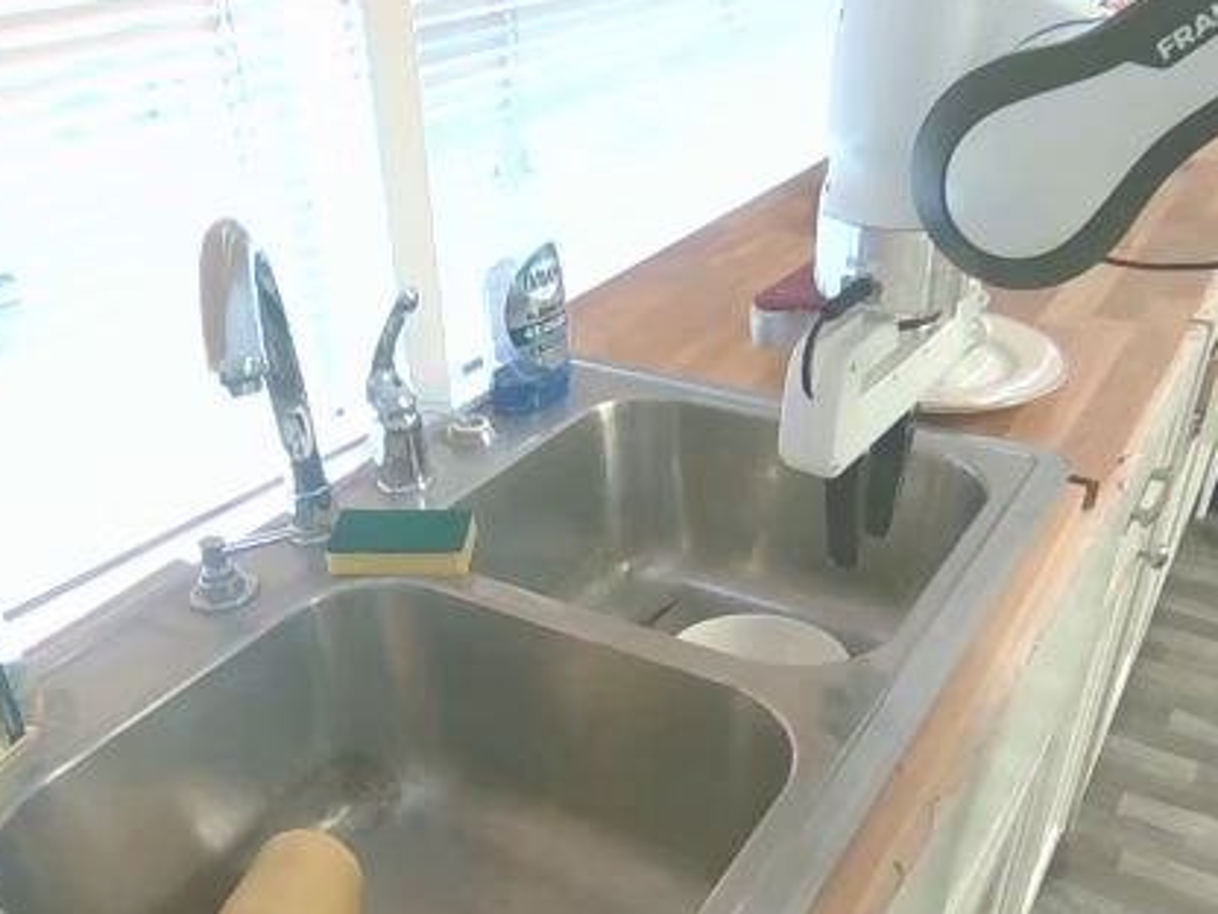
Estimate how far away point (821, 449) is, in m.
0.632
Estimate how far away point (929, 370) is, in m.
0.721
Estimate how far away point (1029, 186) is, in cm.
48.6
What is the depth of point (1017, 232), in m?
0.499
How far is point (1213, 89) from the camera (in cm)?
45.4
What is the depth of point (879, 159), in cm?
59.7
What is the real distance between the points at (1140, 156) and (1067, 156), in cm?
2.8
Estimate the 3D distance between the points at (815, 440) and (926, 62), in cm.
19.3
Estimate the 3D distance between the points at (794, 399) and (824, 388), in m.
0.019
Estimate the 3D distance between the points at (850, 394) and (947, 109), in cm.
15.9
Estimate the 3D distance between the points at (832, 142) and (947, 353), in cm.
17.8
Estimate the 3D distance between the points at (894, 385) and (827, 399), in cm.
8.0
